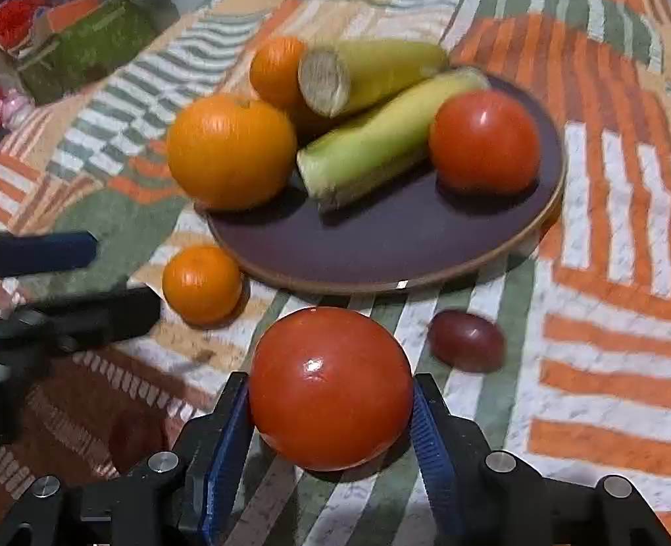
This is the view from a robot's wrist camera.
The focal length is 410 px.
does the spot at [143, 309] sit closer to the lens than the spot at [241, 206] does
yes
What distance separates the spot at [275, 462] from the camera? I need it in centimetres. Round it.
about 13 cm
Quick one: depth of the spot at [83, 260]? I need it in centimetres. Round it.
about 16 cm
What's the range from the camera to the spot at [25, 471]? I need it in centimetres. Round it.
about 13 cm
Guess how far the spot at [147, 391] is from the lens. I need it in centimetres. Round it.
about 15 cm
